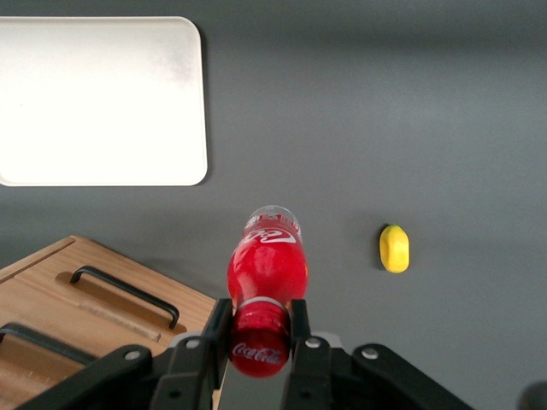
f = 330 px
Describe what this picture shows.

A black robot gripper is at a red Coca-Cola bottle, with a white tray, a wooden box with black handles and a small yellow object nearby on a grey surface.

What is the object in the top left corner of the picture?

a white tray

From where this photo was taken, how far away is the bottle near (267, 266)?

18.2 centimetres

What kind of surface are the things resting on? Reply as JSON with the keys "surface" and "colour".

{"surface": "plain flat surface", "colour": "grey"}

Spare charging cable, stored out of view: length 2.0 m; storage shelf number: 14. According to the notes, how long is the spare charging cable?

2.0 m

